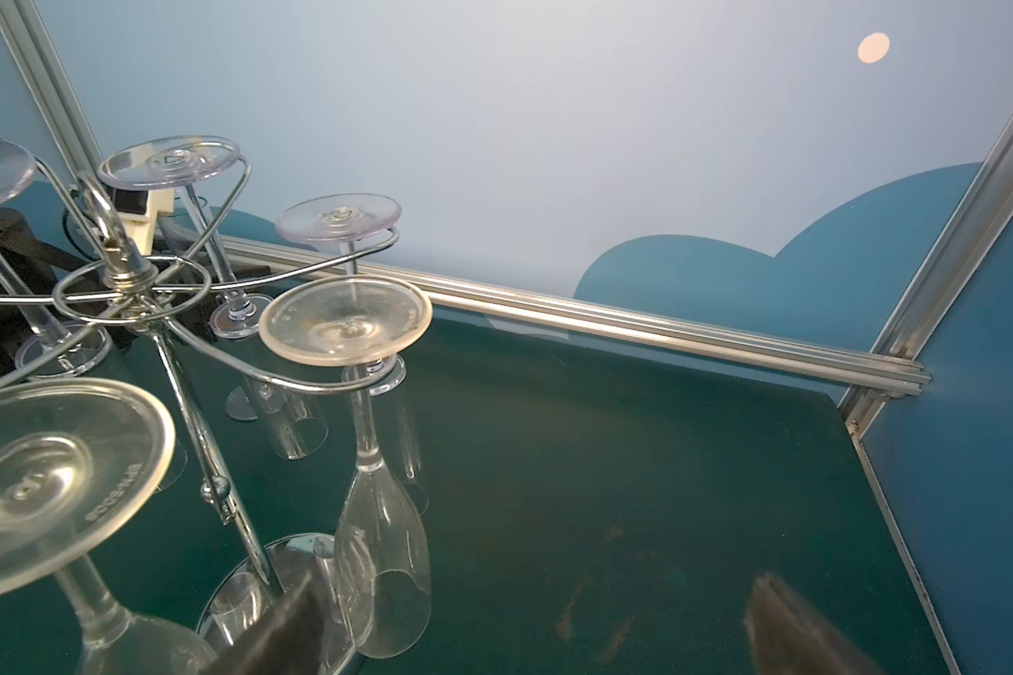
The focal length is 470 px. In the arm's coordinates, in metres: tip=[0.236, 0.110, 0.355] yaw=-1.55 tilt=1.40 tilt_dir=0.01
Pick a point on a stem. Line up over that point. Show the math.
Stem: at (105, 619)
Going straight down, the gripper lands: below the image
Offset right in the image ≈ -0.146 m
Offset up in the image ≈ 0.035 m
Image right, in the arm's axes = (cos(yaw), sin(yaw)) = (cos(-1.55), sin(-1.55)) = (0.021, -1.000)
Image up, in the arm's axes = (-sin(yaw), cos(yaw)) = (1.000, 0.021)
Move = offset right × image right + offset up × image up = -0.146 × (0.021, -1.000) + 0.035 × (1.000, 0.021) = (0.032, 0.147) m
Target = tip + move = (0.236, 0.110) + (0.032, 0.147) = (0.268, 0.257) m
Distance to move = √(0.032² + 0.147²) = 0.150 m
Lined up before the move (within 0.02 m)? 0.150 ≥ 0.02, so no
